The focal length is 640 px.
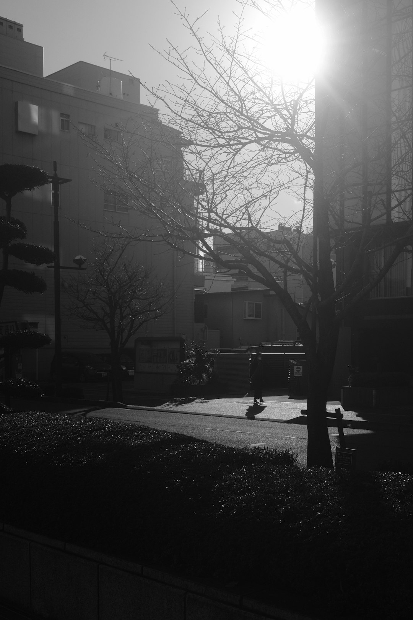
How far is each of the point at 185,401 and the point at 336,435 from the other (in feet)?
34.1

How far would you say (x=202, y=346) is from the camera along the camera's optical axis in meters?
29.9

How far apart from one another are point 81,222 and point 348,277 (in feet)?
125

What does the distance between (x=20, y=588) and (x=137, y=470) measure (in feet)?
4.27

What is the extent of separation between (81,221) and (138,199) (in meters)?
38.0

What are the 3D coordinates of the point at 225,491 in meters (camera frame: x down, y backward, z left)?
(1.31, -4.61, -0.14)

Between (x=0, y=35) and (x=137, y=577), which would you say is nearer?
(x=137, y=577)

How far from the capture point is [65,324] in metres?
44.5

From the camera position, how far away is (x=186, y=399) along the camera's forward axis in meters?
25.4

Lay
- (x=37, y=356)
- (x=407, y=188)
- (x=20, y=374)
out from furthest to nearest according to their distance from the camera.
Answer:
(x=37, y=356)
(x=20, y=374)
(x=407, y=188)

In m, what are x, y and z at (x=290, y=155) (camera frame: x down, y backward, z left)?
(-1.82, -7.55, -0.99)

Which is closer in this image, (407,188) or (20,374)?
(407,188)

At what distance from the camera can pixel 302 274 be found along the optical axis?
7434 mm

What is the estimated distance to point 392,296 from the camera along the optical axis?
89.7ft

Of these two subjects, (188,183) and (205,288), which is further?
(205,288)

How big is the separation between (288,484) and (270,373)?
95.0 ft

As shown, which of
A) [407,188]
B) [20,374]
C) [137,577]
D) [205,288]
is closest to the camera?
[137,577]

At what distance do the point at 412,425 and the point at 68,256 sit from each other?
32.1 m

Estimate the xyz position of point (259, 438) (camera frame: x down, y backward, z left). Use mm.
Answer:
(2875, -14344, -1182)

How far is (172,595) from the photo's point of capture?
3926mm

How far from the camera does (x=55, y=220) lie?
24.8 meters

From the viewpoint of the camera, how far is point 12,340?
2031cm

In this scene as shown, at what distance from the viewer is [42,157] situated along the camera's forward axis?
43312 millimetres
